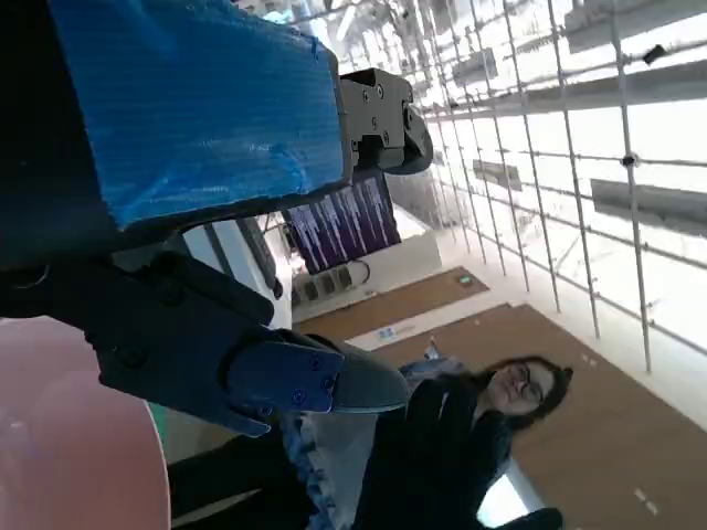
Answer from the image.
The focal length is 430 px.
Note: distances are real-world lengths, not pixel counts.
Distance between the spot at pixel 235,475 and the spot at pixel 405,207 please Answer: That's roughly 462.9cm.
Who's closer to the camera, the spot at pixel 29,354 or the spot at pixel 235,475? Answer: The spot at pixel 29,354, I think.
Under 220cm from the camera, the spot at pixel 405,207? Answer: No.
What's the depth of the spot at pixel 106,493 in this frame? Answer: Around 30.3cm.
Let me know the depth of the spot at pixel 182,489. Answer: The depth is 119.9cm.
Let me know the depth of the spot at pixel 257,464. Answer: Maybe 119.6cm.
